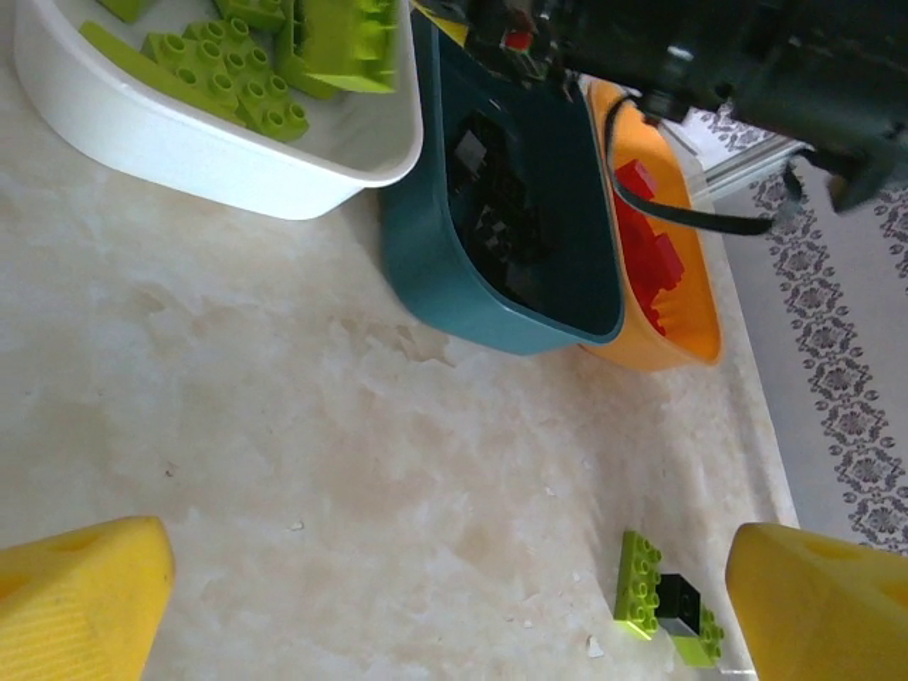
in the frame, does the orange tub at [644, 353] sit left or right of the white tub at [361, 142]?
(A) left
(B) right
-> B
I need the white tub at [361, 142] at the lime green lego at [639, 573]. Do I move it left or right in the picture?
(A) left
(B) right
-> B
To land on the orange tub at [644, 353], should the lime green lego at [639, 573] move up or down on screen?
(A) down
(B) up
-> B
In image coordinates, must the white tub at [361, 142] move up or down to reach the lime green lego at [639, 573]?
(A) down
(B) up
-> A
